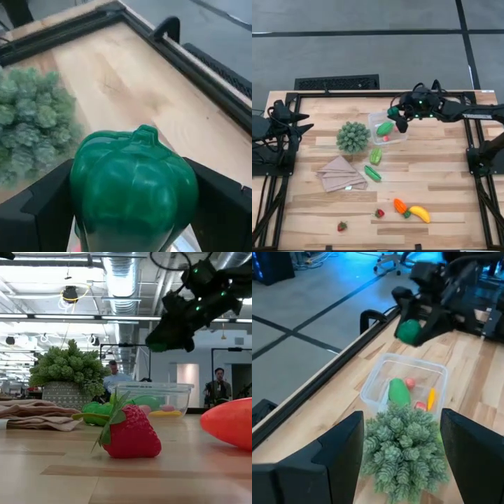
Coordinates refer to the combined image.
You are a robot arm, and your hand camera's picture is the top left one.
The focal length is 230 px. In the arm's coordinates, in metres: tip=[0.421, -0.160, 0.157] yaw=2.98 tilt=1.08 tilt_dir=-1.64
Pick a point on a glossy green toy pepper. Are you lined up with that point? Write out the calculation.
Glossy green toy pepper: pixel (134, 183)
Where the gripper would land if lowered vertically: (127, 166)
Error right in the picture ≈ 0.003 m
Error up in the picture ≈ -0.025 m
Picture right, in the arm's axes = (cos(yaw), sin(yaw)) = (cos(2.98), sin(2.98)) = (-0.987, 0.161)
Picture up, in the arm's axes = (-sin(yaw), cos(yaw)) = (-0.161, -0.987)
Move = error right · picture right + error up · picture up = 0.003 · (-0.987, 0.161) + (-0.025) · (-0.161, -0.987) = (0.001, 0.025) m
Target = tip + move = (0.421, -0.160) + (0.001, 0.025) = (0.422, -0.135) m
Length of the move = √(0.001² + 0.025²) = 0.025 m
Lined up (within 0.02 m)? 0.025 ≥ 0.02, so no
